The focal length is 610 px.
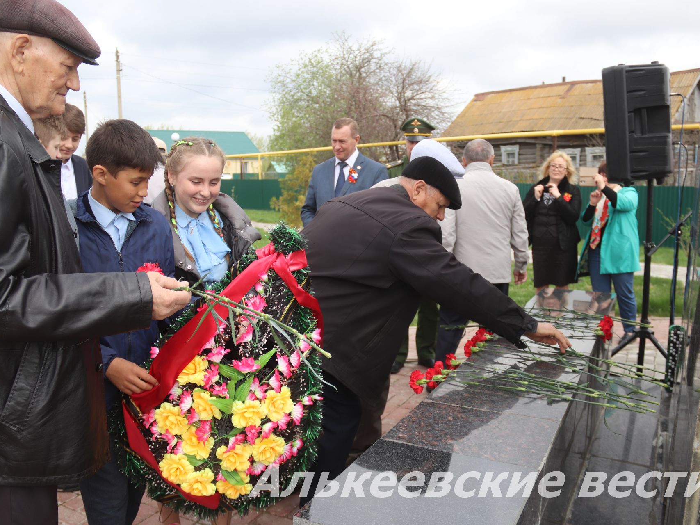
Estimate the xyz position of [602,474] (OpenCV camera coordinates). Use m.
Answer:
(1.64, 1.38, 3.97)

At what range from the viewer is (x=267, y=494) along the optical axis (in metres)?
2.18

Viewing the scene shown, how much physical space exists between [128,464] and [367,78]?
22.0 metres

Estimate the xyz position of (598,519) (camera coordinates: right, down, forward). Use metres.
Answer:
(1.39, 1.44, 3.43)

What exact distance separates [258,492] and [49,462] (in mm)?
756

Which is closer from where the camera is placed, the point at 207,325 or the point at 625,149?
the point at 207,325

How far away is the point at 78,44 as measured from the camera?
1.66 meters

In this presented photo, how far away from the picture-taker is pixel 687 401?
2.79 metres

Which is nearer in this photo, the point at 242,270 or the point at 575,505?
the point at 242,270

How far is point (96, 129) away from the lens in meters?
2.36

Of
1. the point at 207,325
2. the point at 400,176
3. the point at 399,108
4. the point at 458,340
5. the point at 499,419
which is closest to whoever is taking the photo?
the point at 207,325

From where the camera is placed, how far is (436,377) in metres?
3.07

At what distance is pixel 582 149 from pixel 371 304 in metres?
20.2

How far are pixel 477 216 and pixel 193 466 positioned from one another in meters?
3.97

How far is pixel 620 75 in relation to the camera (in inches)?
218

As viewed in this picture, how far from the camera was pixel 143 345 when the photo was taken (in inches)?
94.1

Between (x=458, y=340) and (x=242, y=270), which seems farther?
(x=458, y=340)

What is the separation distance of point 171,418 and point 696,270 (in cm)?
287

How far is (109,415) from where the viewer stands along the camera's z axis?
89.3 inches

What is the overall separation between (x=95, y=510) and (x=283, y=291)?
1.11 metres

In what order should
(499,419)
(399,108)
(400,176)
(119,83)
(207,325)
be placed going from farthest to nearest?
(119,83) > (399,108) > (400,176) > (499,419) > (207,325)

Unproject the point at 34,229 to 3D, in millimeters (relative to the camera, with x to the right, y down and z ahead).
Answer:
(-837, -86, 1589)

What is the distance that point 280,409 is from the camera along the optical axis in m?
2.02
